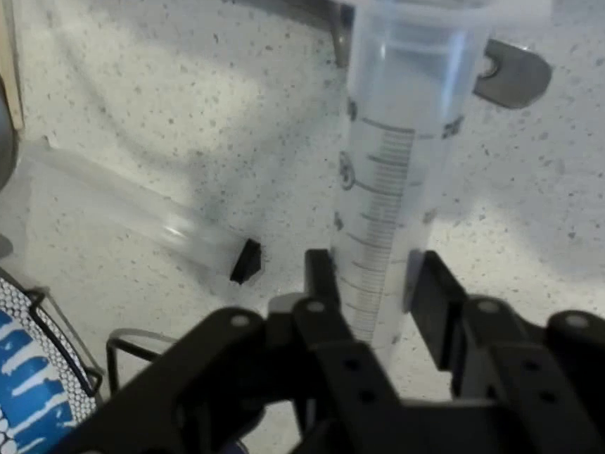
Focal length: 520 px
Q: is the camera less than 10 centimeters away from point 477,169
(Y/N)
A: N.
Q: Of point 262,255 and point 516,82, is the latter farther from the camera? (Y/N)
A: N.
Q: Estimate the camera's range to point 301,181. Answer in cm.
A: 29.0 centimeters.
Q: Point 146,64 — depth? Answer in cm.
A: 27.2 centimeters.
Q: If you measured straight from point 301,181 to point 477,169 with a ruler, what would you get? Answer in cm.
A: 9.2 centimeters.
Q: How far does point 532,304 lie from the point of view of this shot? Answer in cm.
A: 30.1 centimeters.
